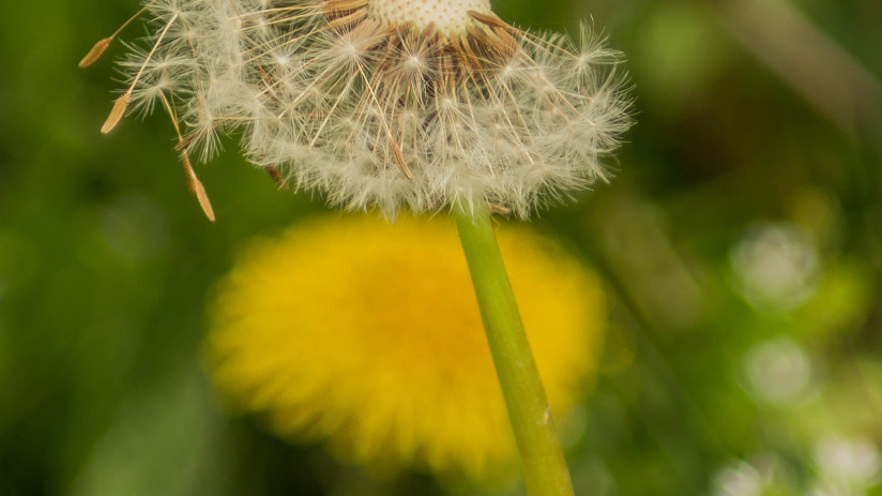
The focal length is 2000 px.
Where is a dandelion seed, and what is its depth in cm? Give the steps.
Location: (367, 69)
Edge pixels: (148, 3), (612, 144)
Apparent size = √((612 − 148)² + (144 − 3)²) = 485 px
Actual size ≈ 4.0 cm
Depth = focal length × actual size ÷ apparent size = 2000 × 4.0 ÷ 485 = 16.5 cm
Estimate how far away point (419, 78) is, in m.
0.157
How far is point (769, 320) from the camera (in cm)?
25.6
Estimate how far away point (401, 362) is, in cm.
24.0
